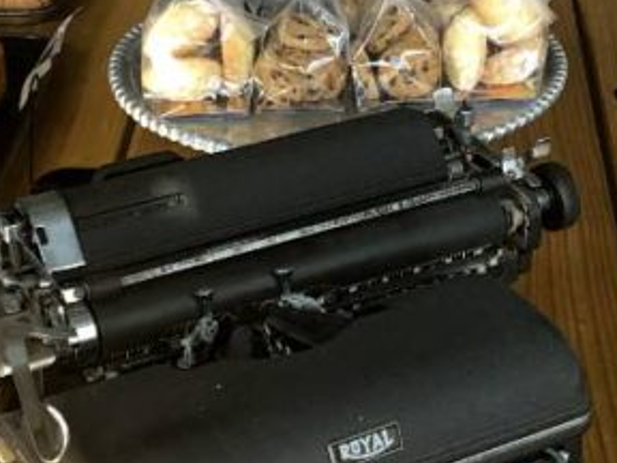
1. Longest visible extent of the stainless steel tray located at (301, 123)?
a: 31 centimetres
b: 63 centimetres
a: 31 centimetres
